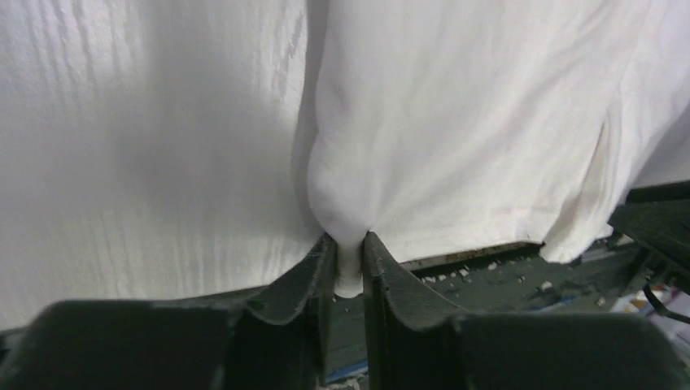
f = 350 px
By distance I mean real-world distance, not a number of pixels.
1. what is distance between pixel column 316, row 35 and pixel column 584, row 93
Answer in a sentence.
The distance separating pixel column 316, row 35 and pixel column 584, row 93 is roughly 136 mm.
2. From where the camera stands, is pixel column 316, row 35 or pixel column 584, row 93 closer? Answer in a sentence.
Of the two, pixel column 316, row 35 and pixel column 584, row 93, the one nearest the camera is pixel column 316, row 35.
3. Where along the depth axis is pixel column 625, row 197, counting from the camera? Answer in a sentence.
The image puts pixel column 625, row 197 at a depth of 231 mm.
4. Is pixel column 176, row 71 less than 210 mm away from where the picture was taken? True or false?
true
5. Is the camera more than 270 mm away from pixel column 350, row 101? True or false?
false
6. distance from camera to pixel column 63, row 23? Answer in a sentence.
The camera is separated from pixel column 63, row 23 by 79 mm.
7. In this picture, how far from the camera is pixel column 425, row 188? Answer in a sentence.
The range from the camera to pixel column 425, row 188 is 154 mm.
